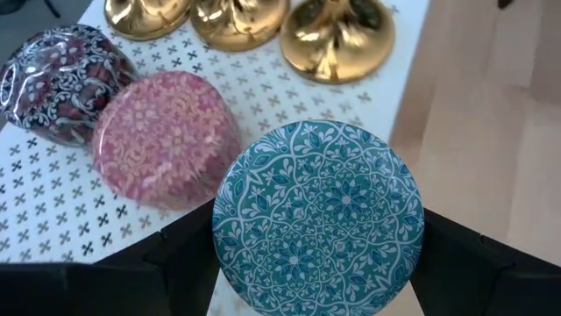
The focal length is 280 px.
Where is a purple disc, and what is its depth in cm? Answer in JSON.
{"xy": [57, 79], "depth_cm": 13.6}
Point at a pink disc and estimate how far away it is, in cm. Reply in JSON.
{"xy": [166, 140], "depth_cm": 12.0}
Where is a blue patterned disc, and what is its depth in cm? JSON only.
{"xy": [320, 229], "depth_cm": 8.1}
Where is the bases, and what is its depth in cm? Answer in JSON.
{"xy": [337, 35], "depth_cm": 15.5}
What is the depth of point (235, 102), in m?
0.169
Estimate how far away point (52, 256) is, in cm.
15.2
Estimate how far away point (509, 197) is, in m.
0.276
